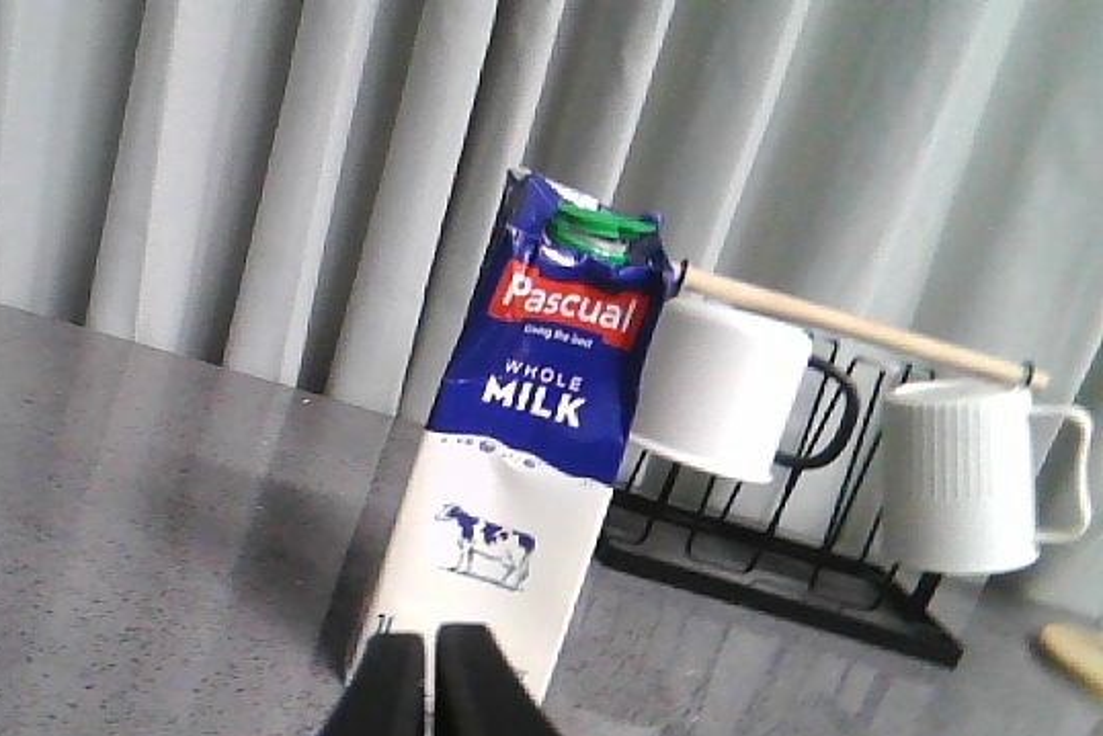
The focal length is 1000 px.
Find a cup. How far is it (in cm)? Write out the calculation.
Location: (954, 439)
Opposite edges: (987, 382), (987, 573)
Span in pixels = 573 - 382 = 191 px
Actual span ≈ 10.8 cm
Depth = focal length · actual span / span in pixels = 1000 · 10.8 / 191 = 56.5 cm
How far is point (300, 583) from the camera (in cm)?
46.1
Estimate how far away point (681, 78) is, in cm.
76.9
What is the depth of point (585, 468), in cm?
35.8
